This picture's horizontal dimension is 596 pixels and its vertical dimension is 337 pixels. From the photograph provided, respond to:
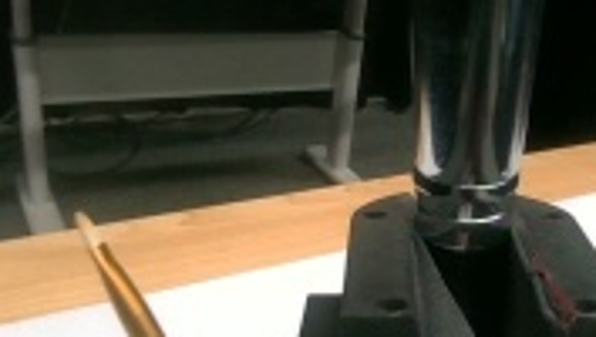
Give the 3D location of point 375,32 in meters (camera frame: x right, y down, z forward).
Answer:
(0.210, -0.360, 1.958)

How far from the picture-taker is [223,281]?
0.367 metres

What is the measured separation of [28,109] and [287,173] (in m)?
0.708

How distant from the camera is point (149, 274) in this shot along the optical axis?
1.295ft

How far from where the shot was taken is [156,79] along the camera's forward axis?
1.697 meters

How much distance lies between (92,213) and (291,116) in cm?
83.7

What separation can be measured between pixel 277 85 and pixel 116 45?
1.294 feet

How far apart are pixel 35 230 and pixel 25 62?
36.8 centimetres

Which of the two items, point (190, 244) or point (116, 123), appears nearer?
point (190, 244)

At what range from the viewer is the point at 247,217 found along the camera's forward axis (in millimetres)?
458

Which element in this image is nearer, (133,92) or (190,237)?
(190,237)

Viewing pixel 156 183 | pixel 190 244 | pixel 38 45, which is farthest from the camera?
pixel 156 183

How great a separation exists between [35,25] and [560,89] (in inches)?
42.80

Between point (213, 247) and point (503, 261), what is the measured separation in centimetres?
34.1

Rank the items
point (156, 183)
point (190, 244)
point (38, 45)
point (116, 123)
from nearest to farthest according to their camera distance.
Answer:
point (190, 244) → point (38, 45) → point (156, 183) → point (116, 123)

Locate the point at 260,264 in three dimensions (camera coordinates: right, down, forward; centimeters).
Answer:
(-2.0, 5.4, 41.0)

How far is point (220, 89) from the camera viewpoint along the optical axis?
177.3 centimetres

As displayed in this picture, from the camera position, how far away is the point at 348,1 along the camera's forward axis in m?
1.757

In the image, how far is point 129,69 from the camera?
5.444 feet

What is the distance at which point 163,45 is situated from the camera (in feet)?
5.468

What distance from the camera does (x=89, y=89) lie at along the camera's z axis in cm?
164.2

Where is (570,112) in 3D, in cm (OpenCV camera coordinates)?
(58.4, -12.0, 151.6)

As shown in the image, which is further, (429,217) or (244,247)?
(244,247)
